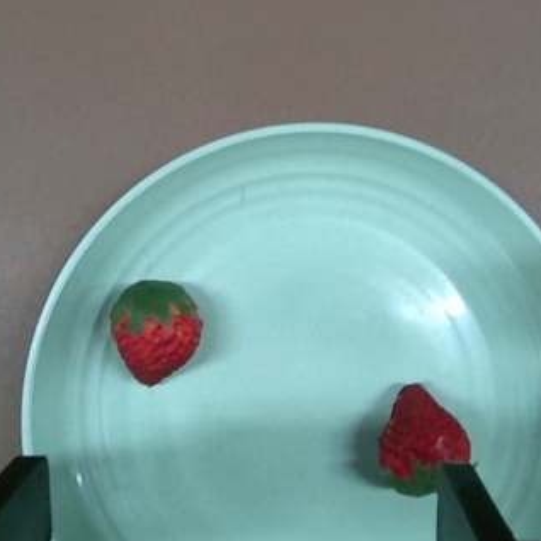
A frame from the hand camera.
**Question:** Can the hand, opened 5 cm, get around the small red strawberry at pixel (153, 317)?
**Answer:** yes

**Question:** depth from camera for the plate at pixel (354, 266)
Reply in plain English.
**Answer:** The plate at pixel (354, 266) sits about 24.6 cm away.

